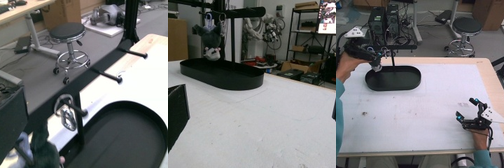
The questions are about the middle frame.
Could you estimate how much farther the surface at (172, 54) is from the camera than the black metal rack at (236, 12)? (in cm) Digits only.
128

How far is the surface at (201, 125) from where the picture was taken? (in cm) Digits only.
22

Depth ordering question: the small grey-and-white plush toy keychain at (210, 40) in front of the surface at (196, 73) relative to the camera?
No.

From the camera's point of view, is the surface at (311, 63) more than 200 cm away?
Yes.

Give me the depth of the surface at (255, 26). (in cm) Digits only.
290

